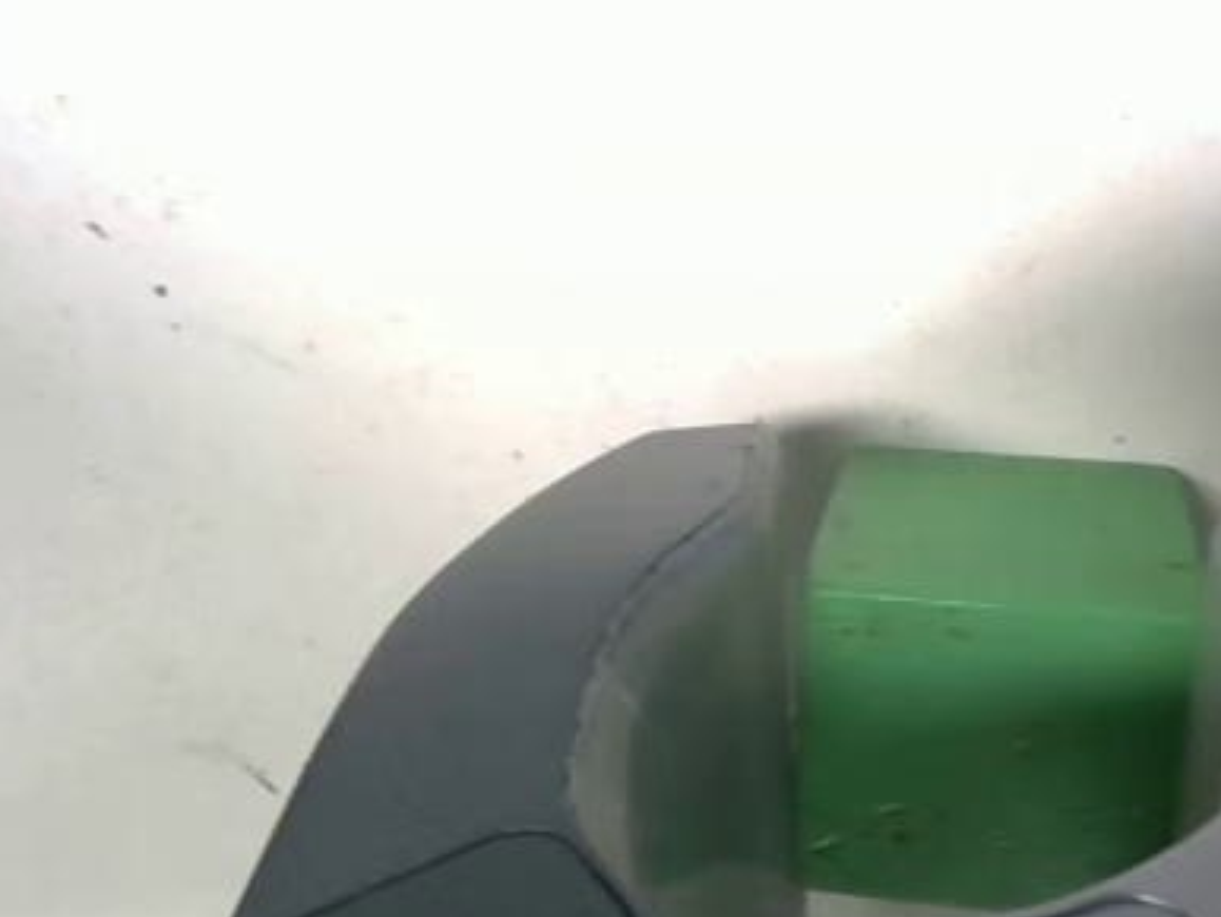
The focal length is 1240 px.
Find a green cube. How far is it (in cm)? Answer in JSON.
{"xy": [1001, 643], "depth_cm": 12.0}
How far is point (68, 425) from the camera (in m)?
0.182
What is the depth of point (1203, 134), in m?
0.134
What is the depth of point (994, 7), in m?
0.133
